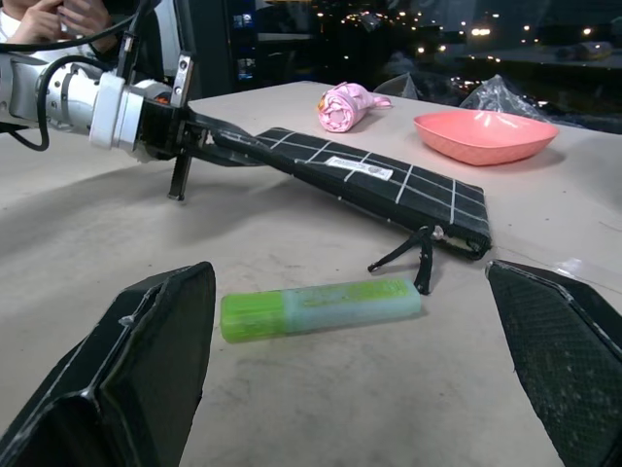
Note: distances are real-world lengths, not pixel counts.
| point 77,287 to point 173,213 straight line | 0.107 metres. |
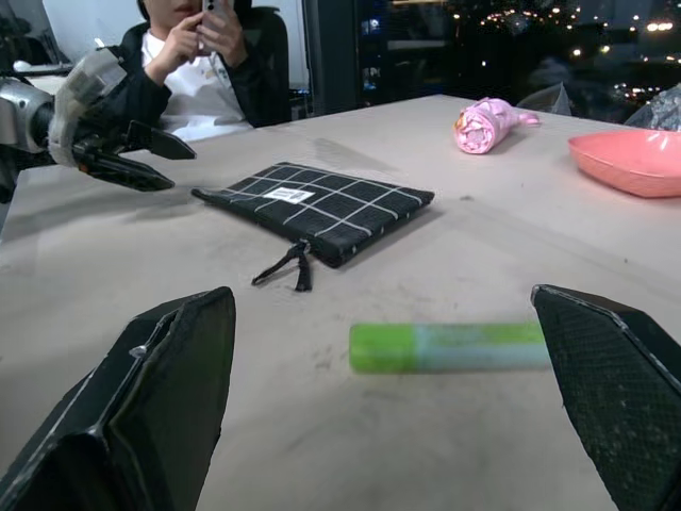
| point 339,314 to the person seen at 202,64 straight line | 0.849 metres. |
